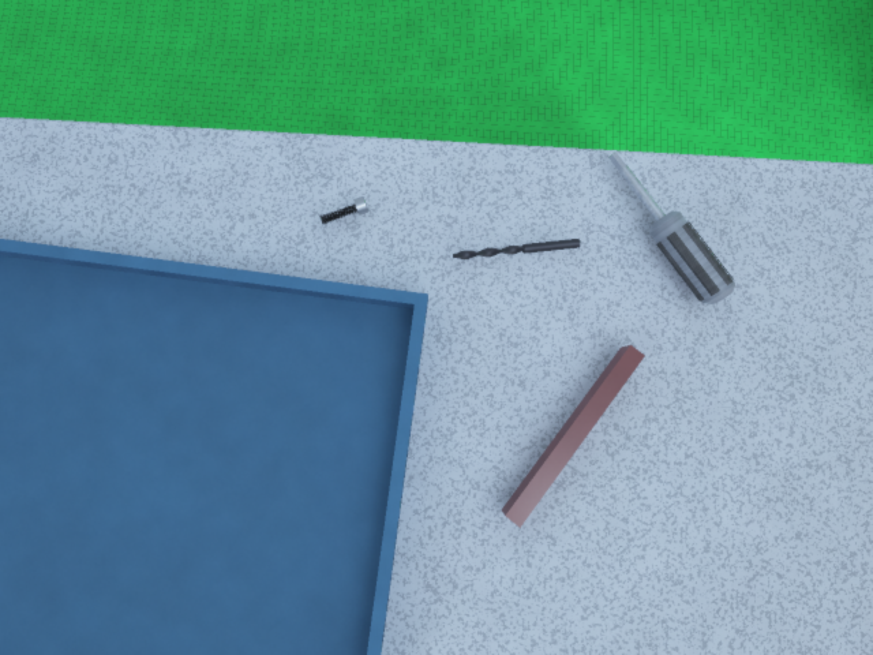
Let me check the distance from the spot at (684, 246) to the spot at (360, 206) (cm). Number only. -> 17.6
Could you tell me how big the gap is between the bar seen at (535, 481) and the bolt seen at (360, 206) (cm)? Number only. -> 15.7
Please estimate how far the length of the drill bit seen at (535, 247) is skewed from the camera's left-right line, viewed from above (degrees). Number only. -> 6
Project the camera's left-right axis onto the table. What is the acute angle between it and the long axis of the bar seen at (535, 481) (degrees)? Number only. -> 52
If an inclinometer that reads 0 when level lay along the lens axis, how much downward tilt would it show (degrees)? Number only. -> 82
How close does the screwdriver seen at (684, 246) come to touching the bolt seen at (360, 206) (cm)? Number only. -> 13.8
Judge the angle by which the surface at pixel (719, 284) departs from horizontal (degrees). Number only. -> 9
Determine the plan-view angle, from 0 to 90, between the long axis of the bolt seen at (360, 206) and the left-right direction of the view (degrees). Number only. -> 22
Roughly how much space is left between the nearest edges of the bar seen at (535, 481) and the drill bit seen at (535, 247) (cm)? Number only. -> 6.0
